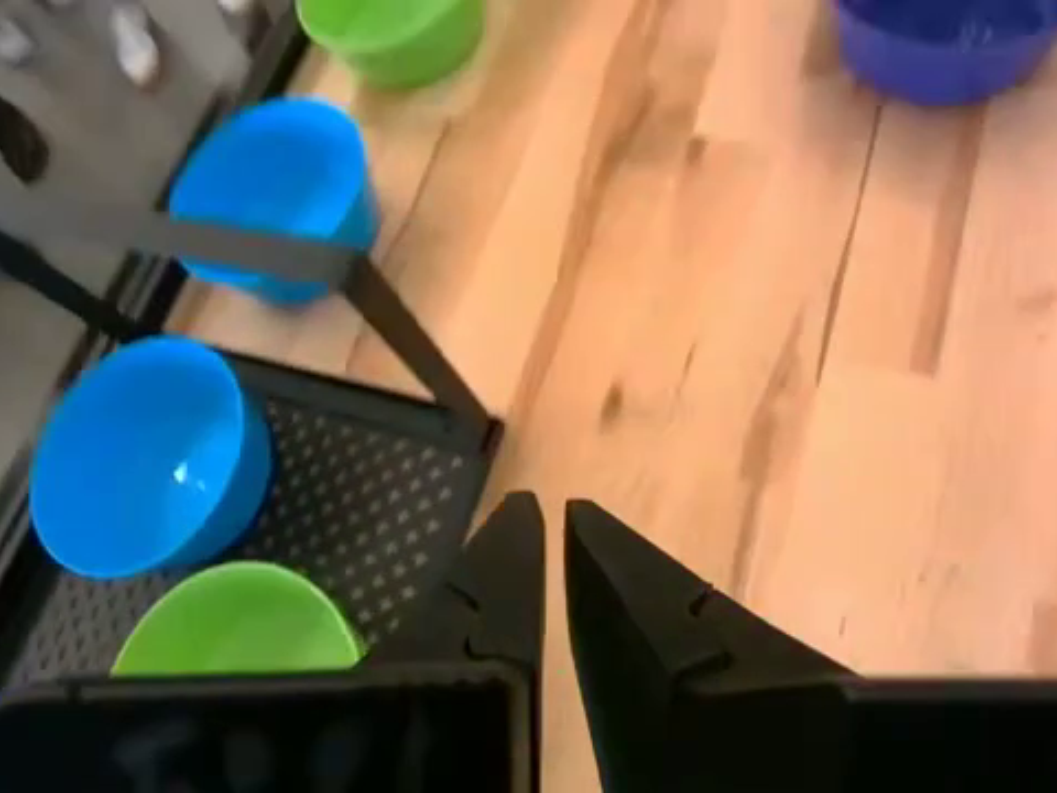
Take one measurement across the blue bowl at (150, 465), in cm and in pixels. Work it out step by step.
Actual size ≈ 12.1 cm
Edges: (32, 477), (268, 433)
Apparent size = sqrt((268 - 32)^2 + (477 - 433)^2) = 240 px
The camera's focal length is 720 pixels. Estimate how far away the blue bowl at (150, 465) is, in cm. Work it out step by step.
Distance = focal length * actual size / apparent size = 720 * 12.1 / 240 = 36.3 cm
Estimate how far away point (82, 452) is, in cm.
36.4
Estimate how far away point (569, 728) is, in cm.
28.7
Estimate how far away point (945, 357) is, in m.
0.30
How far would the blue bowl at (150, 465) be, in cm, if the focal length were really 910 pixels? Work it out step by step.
Distance = focal length * actual size / apparent size = 910 * 12.1 / 240 = 45.9 cm
